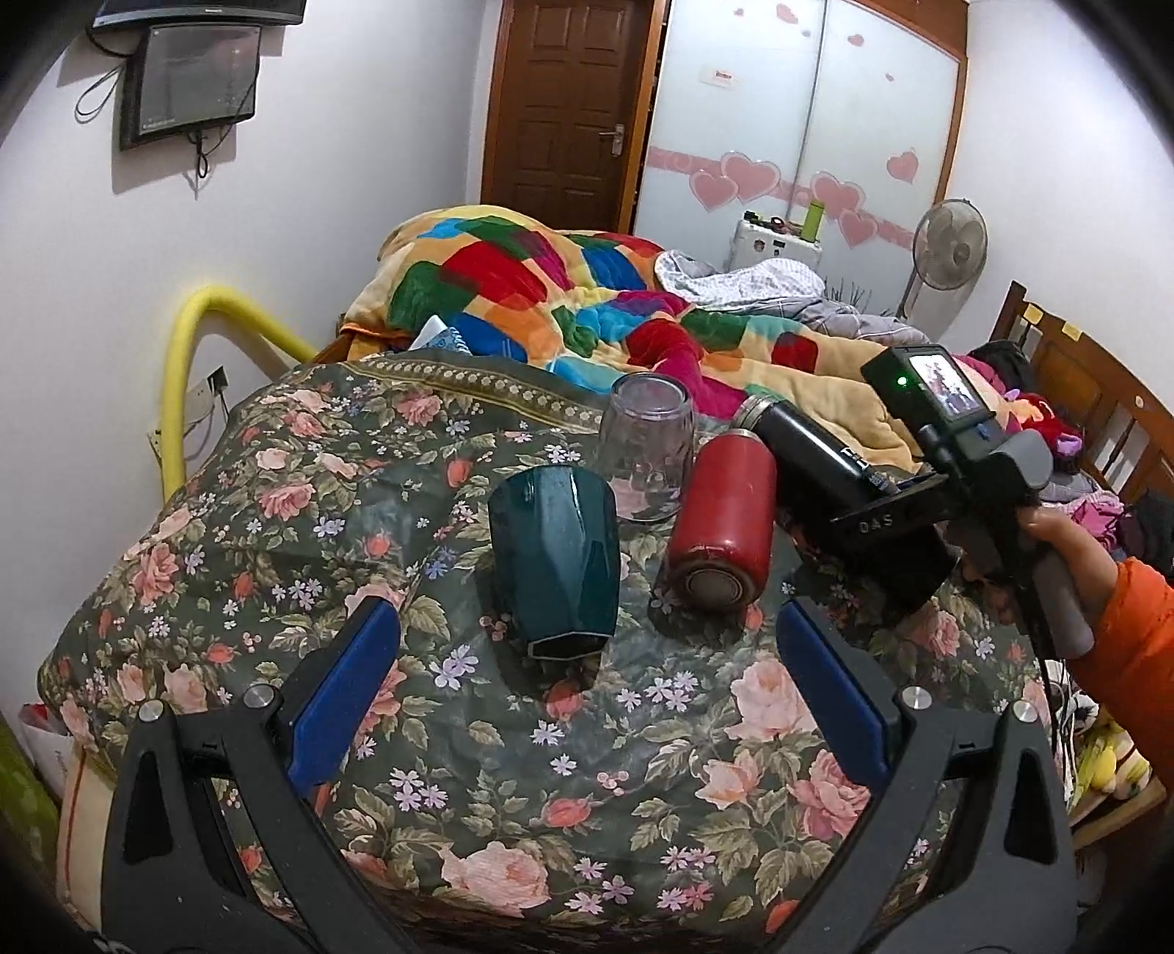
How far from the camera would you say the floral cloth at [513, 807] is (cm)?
Roughly 16.4 centimeters.
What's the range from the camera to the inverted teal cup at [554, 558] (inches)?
Roughly 8.2 inches.
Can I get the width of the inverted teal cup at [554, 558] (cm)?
Roughly 6.4 centimeters.
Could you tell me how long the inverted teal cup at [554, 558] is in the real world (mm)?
Roughly 102 millimeters.
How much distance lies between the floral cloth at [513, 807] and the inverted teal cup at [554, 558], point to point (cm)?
Roughly 12.4 centimeters.
